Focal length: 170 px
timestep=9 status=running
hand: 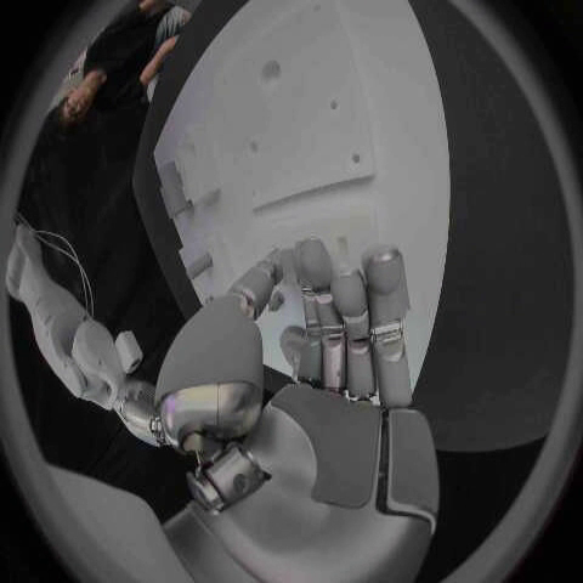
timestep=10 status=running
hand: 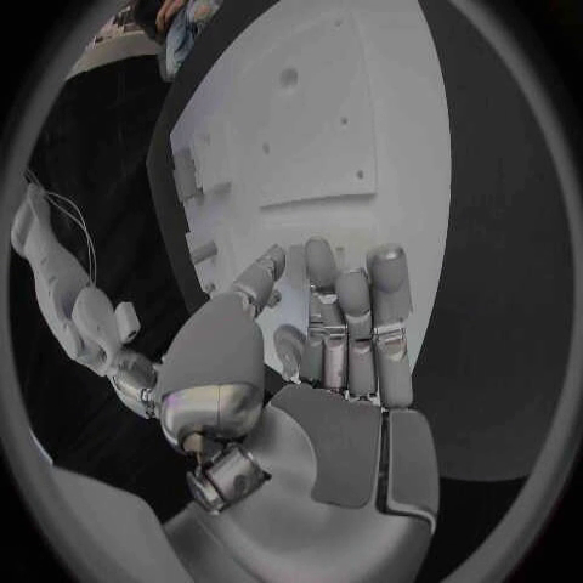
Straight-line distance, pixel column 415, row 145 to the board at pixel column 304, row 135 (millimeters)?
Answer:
82
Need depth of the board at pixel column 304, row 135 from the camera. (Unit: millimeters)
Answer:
104
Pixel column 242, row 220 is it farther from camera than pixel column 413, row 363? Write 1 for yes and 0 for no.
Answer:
1
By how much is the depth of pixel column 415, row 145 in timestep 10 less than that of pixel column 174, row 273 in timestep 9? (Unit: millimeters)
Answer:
261
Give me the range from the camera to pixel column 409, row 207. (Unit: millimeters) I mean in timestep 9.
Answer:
92
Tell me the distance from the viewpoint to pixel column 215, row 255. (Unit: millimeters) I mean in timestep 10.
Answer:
218
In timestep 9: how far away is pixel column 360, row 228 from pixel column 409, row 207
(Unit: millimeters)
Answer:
40
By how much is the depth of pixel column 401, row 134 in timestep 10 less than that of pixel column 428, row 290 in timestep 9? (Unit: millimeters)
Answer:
32
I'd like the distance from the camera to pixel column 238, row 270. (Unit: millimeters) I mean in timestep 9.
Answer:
201
